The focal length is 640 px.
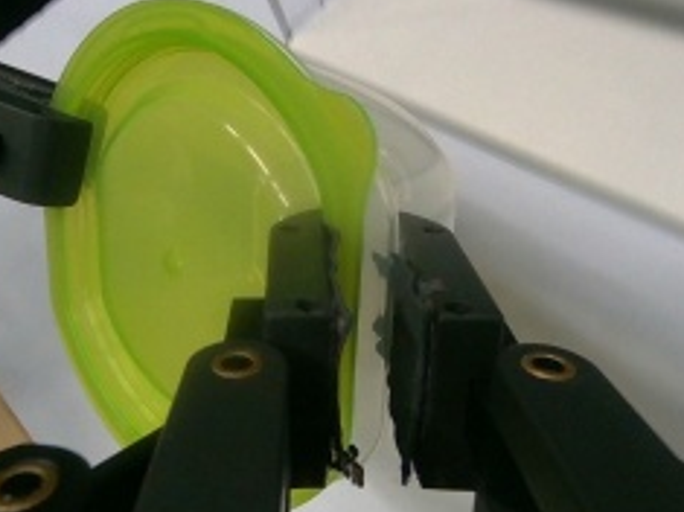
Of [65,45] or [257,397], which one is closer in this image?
[257,397]

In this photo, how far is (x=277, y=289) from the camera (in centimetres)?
8.1

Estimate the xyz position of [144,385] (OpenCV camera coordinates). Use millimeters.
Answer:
(-53, 34, 166)

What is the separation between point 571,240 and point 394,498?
122 mm

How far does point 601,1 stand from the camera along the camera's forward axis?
30.4 cm

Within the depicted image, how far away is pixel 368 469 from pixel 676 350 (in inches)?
4.56

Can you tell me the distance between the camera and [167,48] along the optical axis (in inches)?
5.08

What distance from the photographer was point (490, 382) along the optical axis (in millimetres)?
76

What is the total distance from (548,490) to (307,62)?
309 mm

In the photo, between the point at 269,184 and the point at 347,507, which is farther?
the point at 347,507

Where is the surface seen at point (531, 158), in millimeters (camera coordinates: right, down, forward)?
(79, -42, 274)

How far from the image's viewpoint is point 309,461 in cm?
7.9

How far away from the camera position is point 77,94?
0.475 feet

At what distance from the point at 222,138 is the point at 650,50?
232 millimetres

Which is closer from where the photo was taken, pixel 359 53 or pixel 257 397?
pixel 257 397

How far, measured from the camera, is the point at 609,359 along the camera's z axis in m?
0.233

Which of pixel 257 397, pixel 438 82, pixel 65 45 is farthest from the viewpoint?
pixel 65 45

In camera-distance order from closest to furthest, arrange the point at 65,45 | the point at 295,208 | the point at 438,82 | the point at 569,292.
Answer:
1. the point at 295,208
2. the point at 569,292
3. the point at 438,82
4. the point at 65,45

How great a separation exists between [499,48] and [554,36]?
25 millimetres

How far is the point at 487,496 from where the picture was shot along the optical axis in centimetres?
7.7

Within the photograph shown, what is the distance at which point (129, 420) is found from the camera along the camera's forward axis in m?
0.167

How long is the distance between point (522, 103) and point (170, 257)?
0.193 m

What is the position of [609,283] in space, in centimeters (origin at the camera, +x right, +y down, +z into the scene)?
(10.0, 1.0, 24.7)
